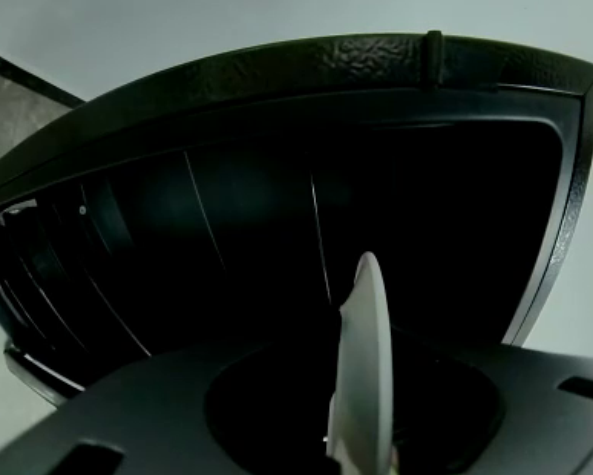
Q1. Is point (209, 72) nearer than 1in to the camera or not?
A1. No.

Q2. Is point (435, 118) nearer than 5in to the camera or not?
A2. Yes.

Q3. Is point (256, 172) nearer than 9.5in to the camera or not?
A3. No.

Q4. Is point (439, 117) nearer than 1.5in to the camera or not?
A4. No.

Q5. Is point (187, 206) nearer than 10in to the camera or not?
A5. No.

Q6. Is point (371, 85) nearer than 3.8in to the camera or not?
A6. Yes.

